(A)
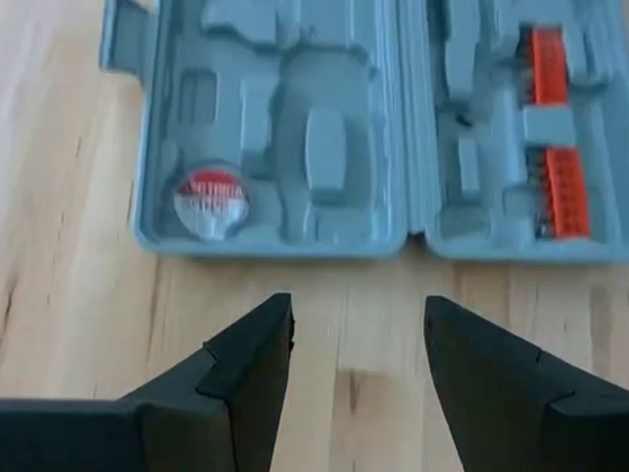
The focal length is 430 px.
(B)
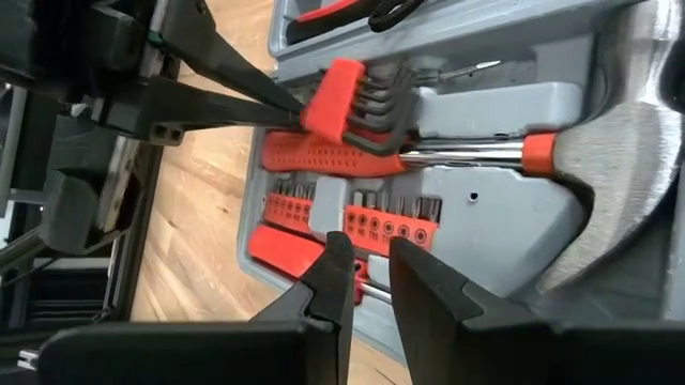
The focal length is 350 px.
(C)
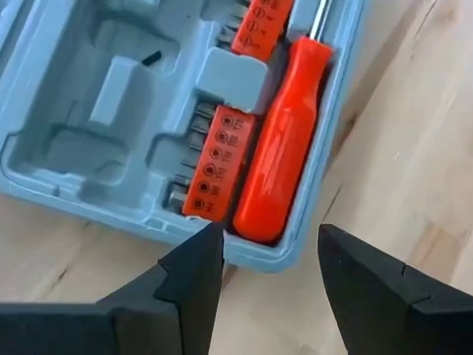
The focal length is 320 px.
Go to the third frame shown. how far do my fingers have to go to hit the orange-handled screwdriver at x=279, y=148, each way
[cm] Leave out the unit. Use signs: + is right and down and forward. 0.6, -2.3, 3.2
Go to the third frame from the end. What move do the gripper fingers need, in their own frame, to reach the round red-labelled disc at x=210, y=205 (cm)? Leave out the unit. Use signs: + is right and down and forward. -6.3, 0.0, 10.4
